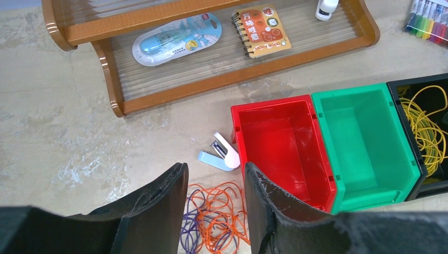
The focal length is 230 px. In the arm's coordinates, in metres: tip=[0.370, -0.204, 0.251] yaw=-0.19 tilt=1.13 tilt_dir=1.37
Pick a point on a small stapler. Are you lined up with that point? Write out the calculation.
Small stapler: at (226, 163)
Spot straight below the gripper: (217, 187)
Error right in the picture ≈ 0.014 m
Error up in the picture ≈ 0.034 m
Picture right, in the arm's axes = (cos(yaw), sin(yaw)) = (cos(-0.19), sin(-0.19)) = (0.982, -0.189)
Picture up, in the arm's axes = (-sin(yaw), cos(yaw)) = (0.189, 0.982)
Move = error right × picture right + error up × picture up = 0.014 × (0.982, -0.189) + 0.034 × (0.189, 0.982) = (0.020, 0.031) m
Goal = tip + move = (0.370, -0.204) + (0.020, 0.031) = (0.390, -0.173) m
Length of the move = √(0.020² + 0.031²) = 0.037 m
Lined up (within 0.02 m)? 0.037 ≥ 0.02, so no
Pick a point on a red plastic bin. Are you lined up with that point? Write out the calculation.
Red plastic bin: at (277, 136)
Spot straight below the gripper: (217, 187)
Error right in the picture ≈ 0.103 m
Error up in the picture ≈ 0.086 m
Picture right, in the arm's axes = (cos(yaw), sin(yaw)) = (cos(-0.19), sin(-0.19)) = (0.982, -0.189)
Picture up, in the arm's axes = (-sin(yaw), cos(yaw)) = (0.189, 0.982)
Move = error right × picture right + error up × picture up = 0.103 × (0.982, -0.189) + 0.086 × (0.189, 0.982) = (0.117, 0.065) m
Goal = tip + move = (0.370, -0.204) + (0.117, 0.065) = (0.487, -0.139) m
Length of the move = √(0.117² + 0.065²) = 0.134 m
Lined up (within 0.02 m)? 0.134 ≥ 0.02, so no
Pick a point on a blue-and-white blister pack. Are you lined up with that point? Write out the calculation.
Blue-and-white blister pack: at (187, 35)
Spot straight below the gripper: (217, 187)
Error right in the picture ≈ -0.060 m
Error up in the picture ≈ 0.264 m
Picture right, in the arm's axes = (cos(yaw), sin(yaw)) = (cos(-0.19), sin(-0.19)) = (0.982, -0.189)
Picture up, in the arm's axes = (-sin(yaw), cos(yaw)) = (0.189, 0.982)
Move = error right × picture right + error up × picture up = -0.060 × (0.982, -0.189) + 0.264 × (0.189, 0.982) = (-0.009, 0.271) m
Goal = tip + move = (0.370, -0.204) + (-0.009, 0.271) = (0.361, 0.067) m
Length of the move = √((-0.009)² + 0.271²) = 0.271 m
Lined up (within 0.02 m)? 0.271 ≥ 0.02, so no
